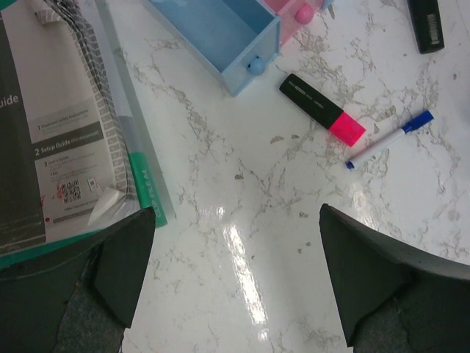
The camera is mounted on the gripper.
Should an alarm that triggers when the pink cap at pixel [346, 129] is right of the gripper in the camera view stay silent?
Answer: No.
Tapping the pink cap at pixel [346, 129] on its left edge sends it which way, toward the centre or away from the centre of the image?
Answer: Away from the centre.
